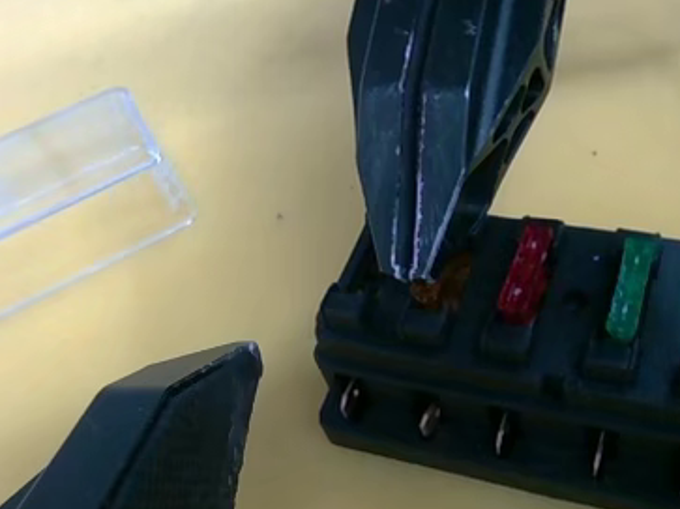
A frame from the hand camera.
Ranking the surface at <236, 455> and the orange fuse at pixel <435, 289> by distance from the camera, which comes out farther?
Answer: orange fuse at pixel <435, 289>
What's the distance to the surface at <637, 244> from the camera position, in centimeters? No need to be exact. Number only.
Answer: 12
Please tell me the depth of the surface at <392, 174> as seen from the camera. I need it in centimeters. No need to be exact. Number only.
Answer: 12
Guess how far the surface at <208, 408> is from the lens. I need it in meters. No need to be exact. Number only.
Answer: 0.09
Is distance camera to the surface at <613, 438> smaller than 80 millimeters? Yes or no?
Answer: No.
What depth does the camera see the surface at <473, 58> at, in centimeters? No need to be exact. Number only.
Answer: 11
